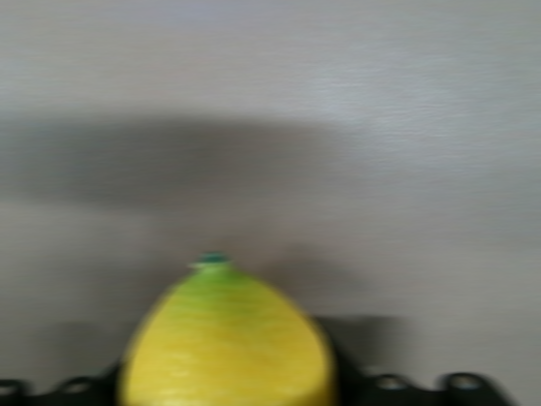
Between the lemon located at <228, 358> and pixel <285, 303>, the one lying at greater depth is pixel <285, 303>.
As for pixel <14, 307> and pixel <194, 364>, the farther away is pixel <14, 307>.
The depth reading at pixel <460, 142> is 13.8 cm.
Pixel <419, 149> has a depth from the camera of 13.9 cm.
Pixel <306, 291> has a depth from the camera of 14.8 cm.
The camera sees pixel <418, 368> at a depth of 15.3 cm.
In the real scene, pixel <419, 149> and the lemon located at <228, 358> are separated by 9.4 cm, point to point.
